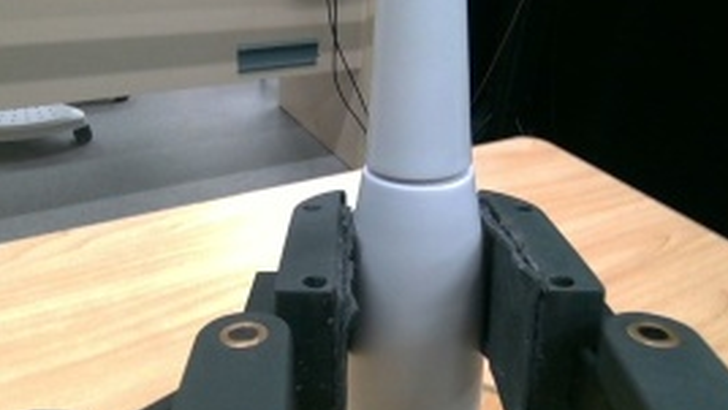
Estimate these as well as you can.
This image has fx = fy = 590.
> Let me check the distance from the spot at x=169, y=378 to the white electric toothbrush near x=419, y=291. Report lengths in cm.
Roughly 23.3 cm.
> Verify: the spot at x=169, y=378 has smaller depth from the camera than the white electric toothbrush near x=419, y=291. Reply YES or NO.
NO.
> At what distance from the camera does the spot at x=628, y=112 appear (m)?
Roughly 1.283 m.
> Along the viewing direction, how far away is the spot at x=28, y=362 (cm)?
Roughly 28.8 cm.
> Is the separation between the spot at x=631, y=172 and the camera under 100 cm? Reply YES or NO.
NO.
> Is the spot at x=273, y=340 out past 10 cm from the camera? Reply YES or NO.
NO.
